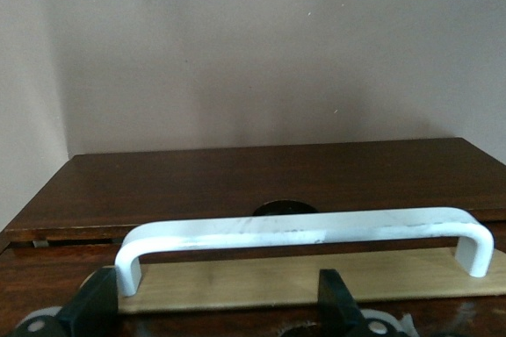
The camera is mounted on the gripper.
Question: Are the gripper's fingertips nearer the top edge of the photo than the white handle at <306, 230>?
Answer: No

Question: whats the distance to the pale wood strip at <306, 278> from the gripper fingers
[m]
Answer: 0.043 meters

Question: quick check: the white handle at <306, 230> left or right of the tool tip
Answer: Right

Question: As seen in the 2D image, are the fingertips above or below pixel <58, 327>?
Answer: Above

